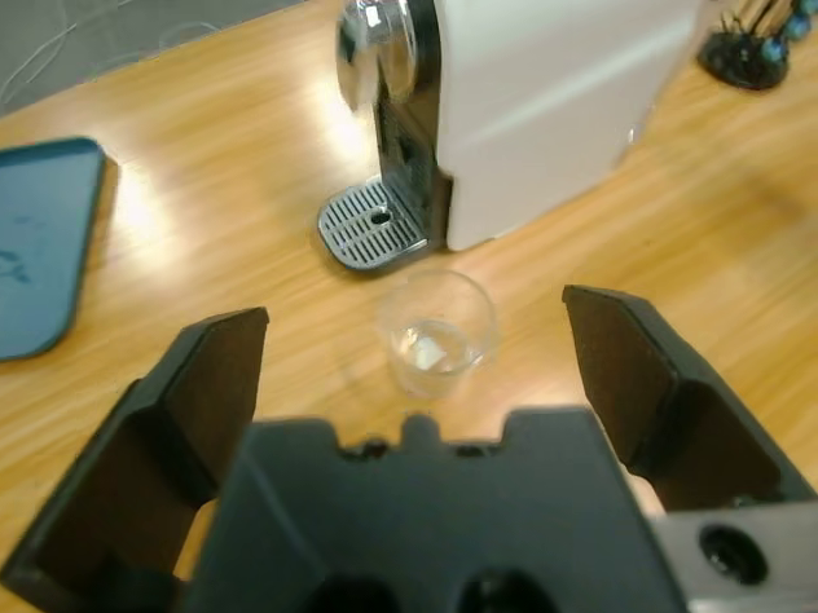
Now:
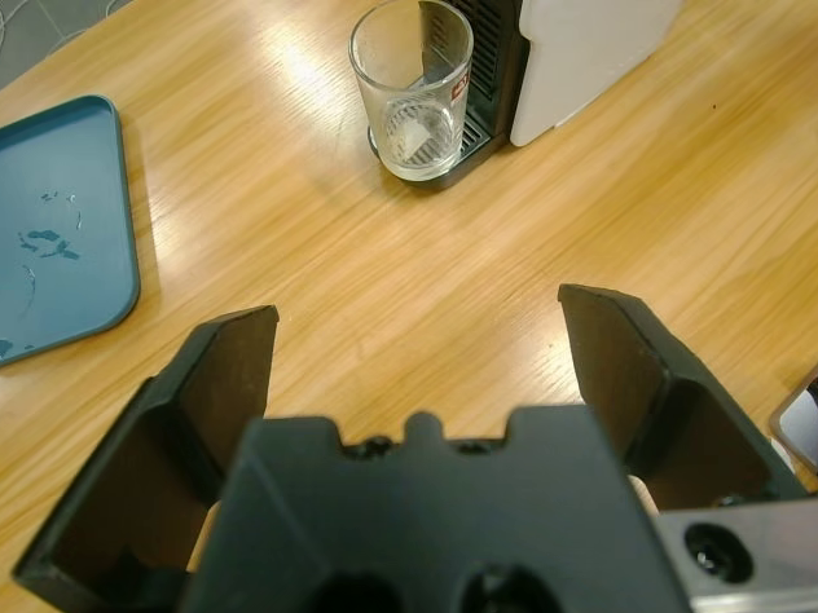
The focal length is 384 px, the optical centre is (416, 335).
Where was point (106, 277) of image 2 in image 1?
[46, 305]
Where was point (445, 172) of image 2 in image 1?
[382, 264]
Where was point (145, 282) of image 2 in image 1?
[79, 316]
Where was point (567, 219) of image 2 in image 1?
[488, 325]
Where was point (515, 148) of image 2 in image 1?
[453, 251]
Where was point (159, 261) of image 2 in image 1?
[98, 299]
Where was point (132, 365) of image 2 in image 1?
[43, 395]
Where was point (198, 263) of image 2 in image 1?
[134, 307]
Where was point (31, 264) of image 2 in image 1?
out of view
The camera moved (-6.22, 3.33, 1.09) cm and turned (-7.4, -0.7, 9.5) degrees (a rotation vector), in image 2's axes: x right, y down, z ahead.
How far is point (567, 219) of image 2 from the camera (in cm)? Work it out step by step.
Match in image 1: (488, 325)
Lens distortion: small
Without the rotation = (488, 325) rotated by (7.4, 0.7, -9.5) degrees = (487, 263)
Disparity in x = 487 − 567 = -80 px
Pixels from centre = 487 − 416 = 71 px
Depth = (focal length × move right − pixels from centre × move ahead) / disparity = (384 × (-6.22) − 71 × 1.09) / (-80) = (-2388.48 − 77.39) / (-80) = -2465.87 / (-80) = 30.8 cm
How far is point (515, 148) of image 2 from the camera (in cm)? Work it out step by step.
Match in image 1: (453, 251)
Lens distortion: small
Without the rotation = (453, 251) rotated by (7.4, 0.7, -9.5) degrees = (440, 192)
Disparity in x = 440 − 515 = -75 px
Pixels from centre = 440 − 416 = 24 px
Depth = (focal length × move right − pixels from centre × move ahead) / disparity = (384 × (-6.22) − 24 × 1.09) / (-75) = (-2388.48 − 26.16) / (-75) = -2414.64 / (-75) = 32.2 cm
